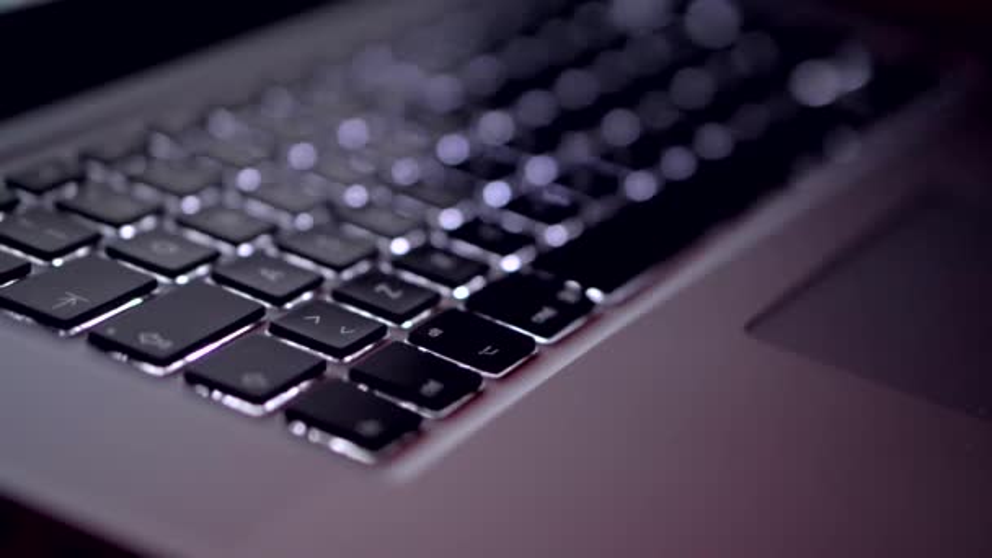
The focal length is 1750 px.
(1) Farther one, the blurred key at column 353, row 415 or the black key at column 630, row 230?
[A] the blurred key [B] the black key
Solution: B
(2) How far are the black key at column 630, row 230 and pixel column 880, row 294 from each other?
[A] 5.5 cm [B] 11.5 cm
Solution: A
(3) how far is pixel column 20, row 185 from the blurred key at column 353, row 415 in real life
[A] 6.9 cm [B] 11.1 cm
Solution: B
